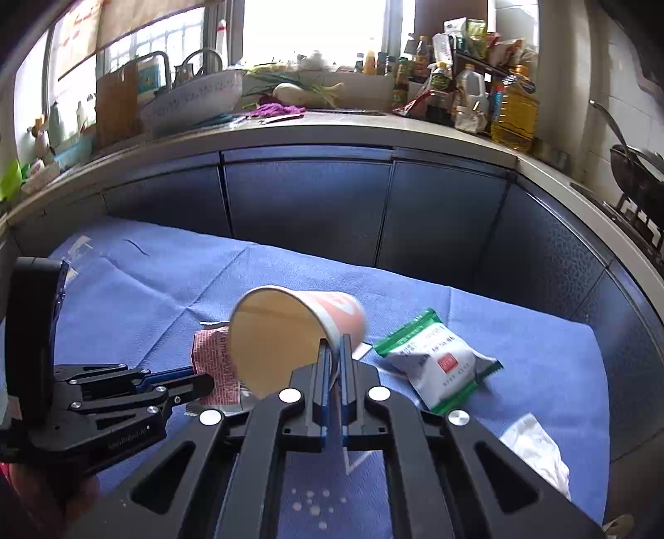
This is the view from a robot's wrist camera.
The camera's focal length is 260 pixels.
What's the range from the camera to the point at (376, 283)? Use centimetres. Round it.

Roughly 27 centimetres from the viewpoint.

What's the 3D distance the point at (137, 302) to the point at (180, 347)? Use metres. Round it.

My estimate is 0.11 metres.

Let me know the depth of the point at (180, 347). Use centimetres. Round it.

It's about 21 centimetres away.

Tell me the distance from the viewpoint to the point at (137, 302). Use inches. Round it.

The depth is 10 inches.

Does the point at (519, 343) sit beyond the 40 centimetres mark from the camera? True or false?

false

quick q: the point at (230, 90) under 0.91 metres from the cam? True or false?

true

